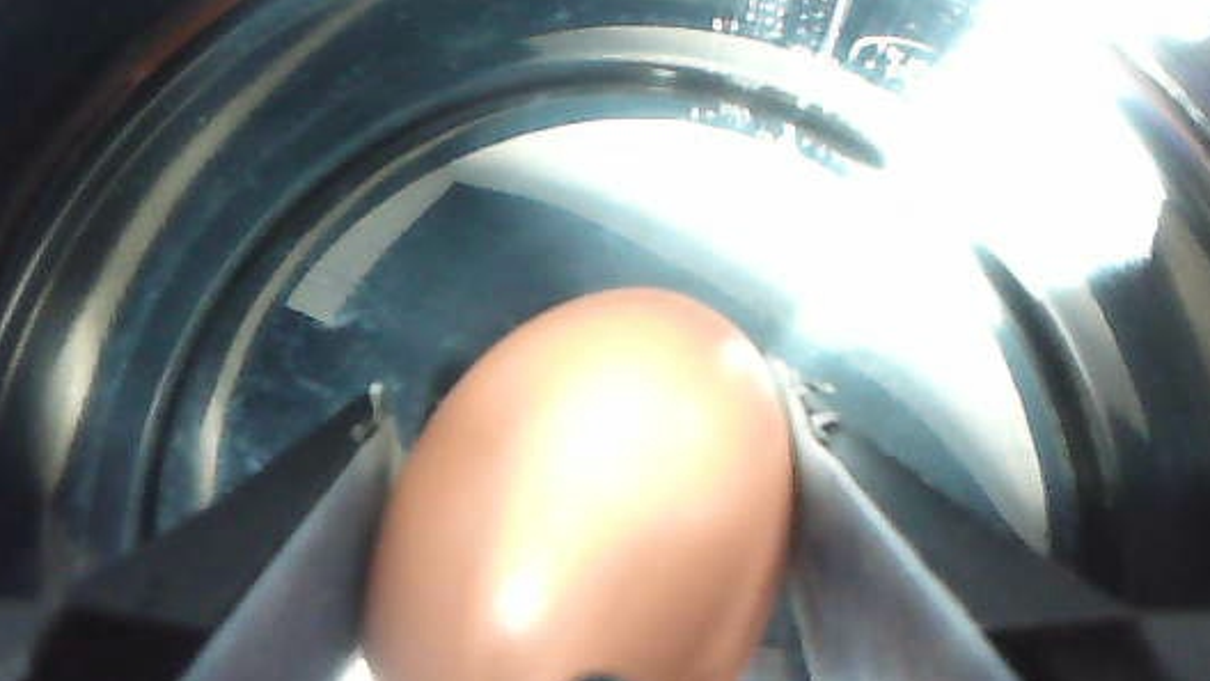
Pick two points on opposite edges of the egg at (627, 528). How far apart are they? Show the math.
Actual size ≈ 4.2 cm
Edge pixels: (381, 528), (791, 528)
Size in the image = 791 - 381 = 410 px
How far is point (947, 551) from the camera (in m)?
0.091
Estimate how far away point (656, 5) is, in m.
0.149
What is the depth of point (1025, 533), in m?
0.148
